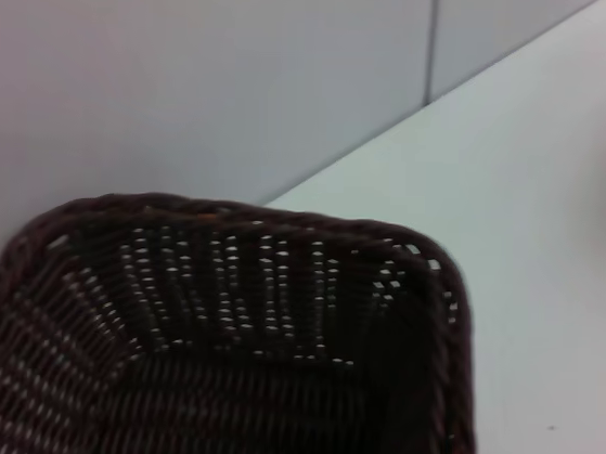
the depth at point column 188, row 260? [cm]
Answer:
31.1cm
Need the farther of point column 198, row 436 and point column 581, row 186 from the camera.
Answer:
point column 581, row 186
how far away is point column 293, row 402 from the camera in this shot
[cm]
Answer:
33.2cm
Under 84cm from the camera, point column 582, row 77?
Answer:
yes
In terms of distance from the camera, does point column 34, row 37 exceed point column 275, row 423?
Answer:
no
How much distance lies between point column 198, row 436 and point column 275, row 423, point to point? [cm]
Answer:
3.8cm
